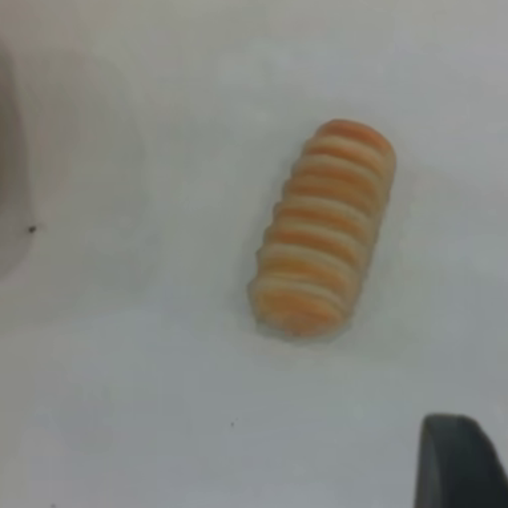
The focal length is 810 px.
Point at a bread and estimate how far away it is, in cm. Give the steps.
Position in the image: (319, 237)
Edge pixels: (273, 211), (374, 245)
Apparent size = sqrt((374 - 273)**2 + (245 - 211)**2) = 107 px
Physical size ~ 6.3 cm
Depth = focal length * physical size / apparent size = 810 * 6.3 / 107 = 47.7 cm
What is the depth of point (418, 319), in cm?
48.5
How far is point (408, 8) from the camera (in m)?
0.604
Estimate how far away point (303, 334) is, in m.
0.468
